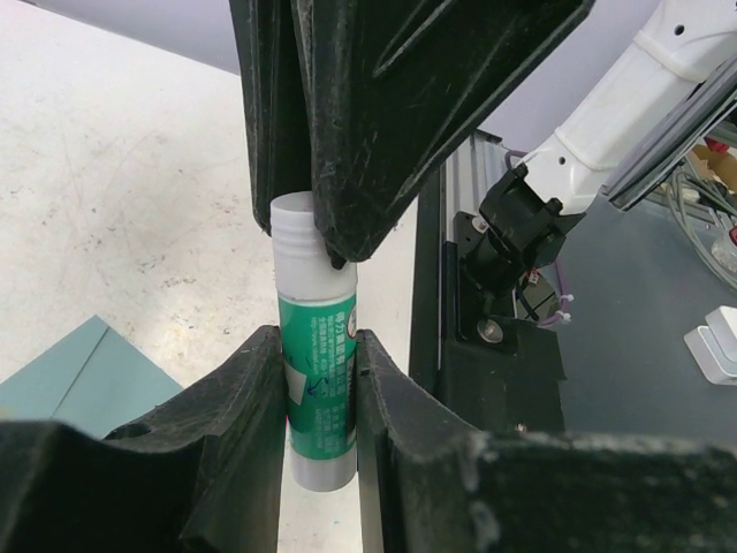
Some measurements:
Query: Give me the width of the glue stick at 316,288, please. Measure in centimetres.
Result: 1.8 cm
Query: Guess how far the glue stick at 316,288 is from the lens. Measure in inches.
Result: 4.4 in
